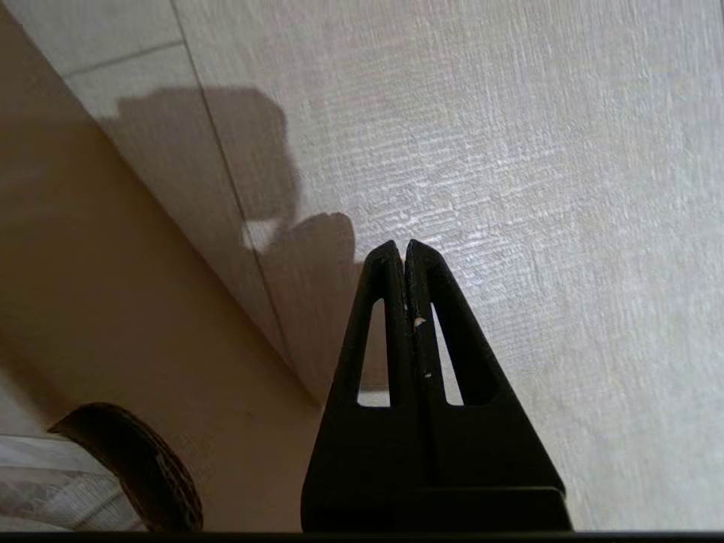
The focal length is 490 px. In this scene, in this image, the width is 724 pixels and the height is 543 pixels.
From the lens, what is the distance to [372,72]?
0.177 meters

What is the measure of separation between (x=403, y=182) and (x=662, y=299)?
0.115 meters

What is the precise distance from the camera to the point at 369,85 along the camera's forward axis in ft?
0.583

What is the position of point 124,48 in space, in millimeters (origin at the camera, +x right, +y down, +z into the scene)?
(-86, -81, 175)

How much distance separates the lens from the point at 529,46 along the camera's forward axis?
7.06 inches

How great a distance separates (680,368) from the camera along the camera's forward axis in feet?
0.655

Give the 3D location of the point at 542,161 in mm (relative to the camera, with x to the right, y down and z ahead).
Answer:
(69, -42, 184)

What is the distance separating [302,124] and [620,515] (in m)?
0.214

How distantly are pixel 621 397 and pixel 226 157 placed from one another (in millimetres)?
187

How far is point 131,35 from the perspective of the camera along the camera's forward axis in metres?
0.175

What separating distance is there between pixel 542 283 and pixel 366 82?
10.2cm

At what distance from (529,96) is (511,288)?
7.3 cm

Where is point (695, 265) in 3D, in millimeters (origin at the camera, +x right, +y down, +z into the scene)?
(135, -2, 195)

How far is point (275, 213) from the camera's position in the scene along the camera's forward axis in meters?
0.187

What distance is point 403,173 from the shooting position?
183 mm

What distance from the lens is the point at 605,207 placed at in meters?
0.188

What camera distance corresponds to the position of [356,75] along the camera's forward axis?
0.177m

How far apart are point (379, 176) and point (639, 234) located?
0.106 metres
